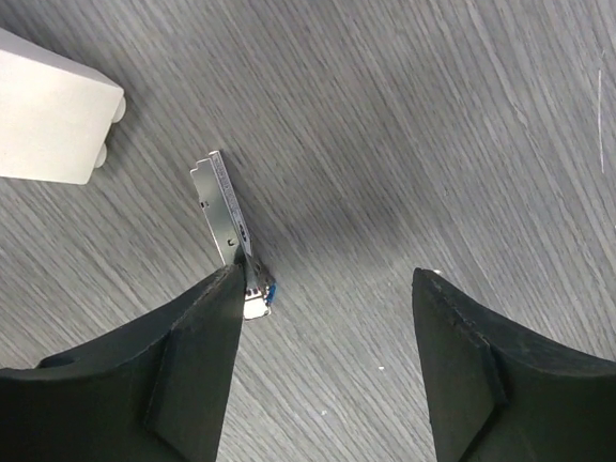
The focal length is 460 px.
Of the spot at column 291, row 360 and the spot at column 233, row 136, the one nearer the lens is the spot at column 233, row 136.
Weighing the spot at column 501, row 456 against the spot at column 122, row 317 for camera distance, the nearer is the spot at column 501, row 456.
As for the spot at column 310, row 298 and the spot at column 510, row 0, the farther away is the spot at column 310, row 298.
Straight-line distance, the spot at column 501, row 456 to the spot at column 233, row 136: 0.117 m.
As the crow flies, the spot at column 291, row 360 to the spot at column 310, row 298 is 0.027 m.
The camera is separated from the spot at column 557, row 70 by 0.150 m.
